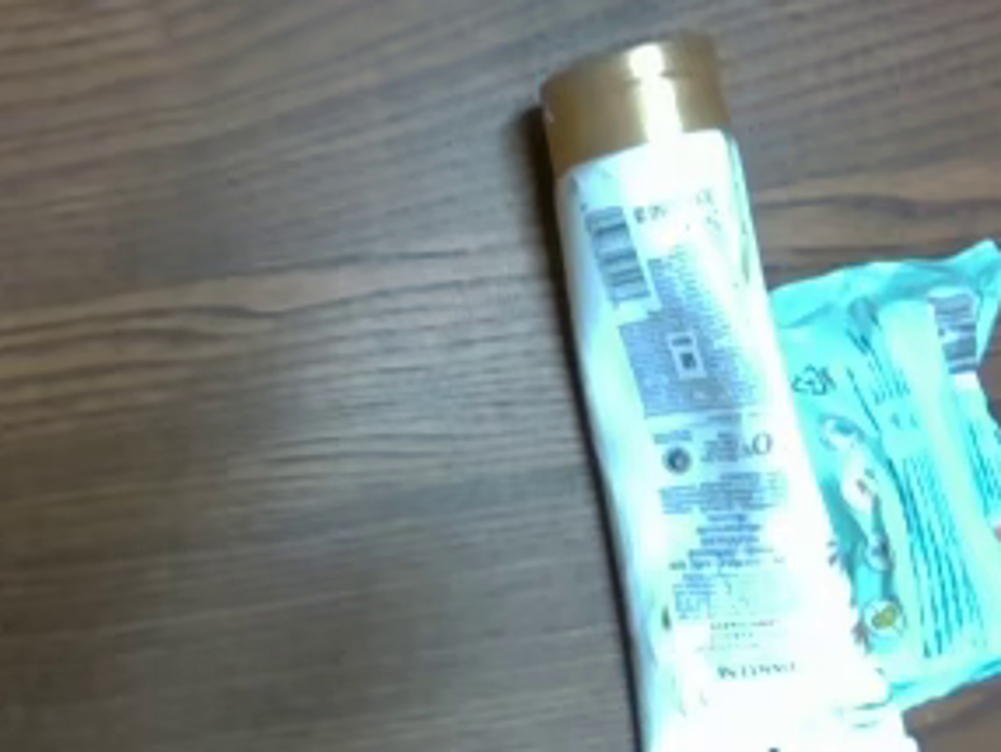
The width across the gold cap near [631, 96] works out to 25 millimeters.
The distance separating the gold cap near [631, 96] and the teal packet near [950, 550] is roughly 155 millimeters.
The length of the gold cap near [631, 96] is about 46 millimeters.
